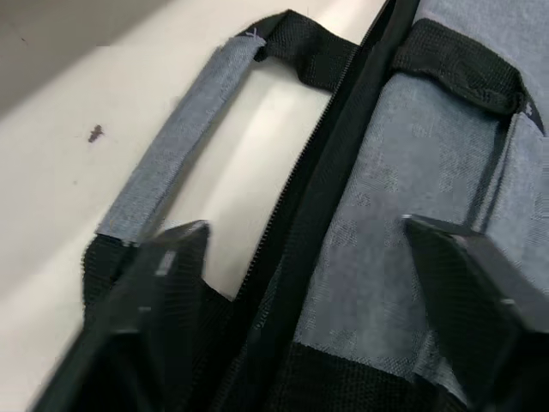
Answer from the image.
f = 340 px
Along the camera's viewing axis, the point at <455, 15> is 0.150 metres out.
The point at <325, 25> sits 0.180 metres from the camera.
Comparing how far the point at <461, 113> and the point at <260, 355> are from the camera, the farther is the point at <461, 113>.
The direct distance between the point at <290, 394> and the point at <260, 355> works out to 0.013 metres.
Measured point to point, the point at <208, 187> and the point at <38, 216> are 0.059 metres apart.
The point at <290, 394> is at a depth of 0.090 metres.
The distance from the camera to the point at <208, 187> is 0.130 metres.
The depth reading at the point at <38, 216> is 0.115 metres.
